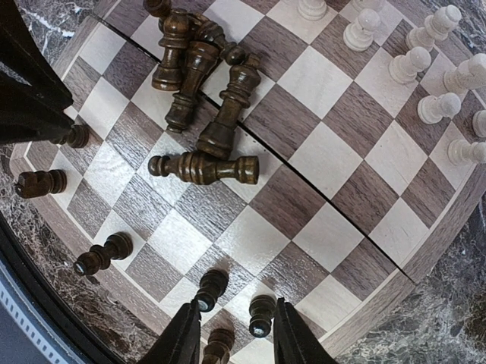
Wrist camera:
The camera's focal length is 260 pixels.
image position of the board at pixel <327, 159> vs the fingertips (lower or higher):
higher
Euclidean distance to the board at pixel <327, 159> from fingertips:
0.087 m
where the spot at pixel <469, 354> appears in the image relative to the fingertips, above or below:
below
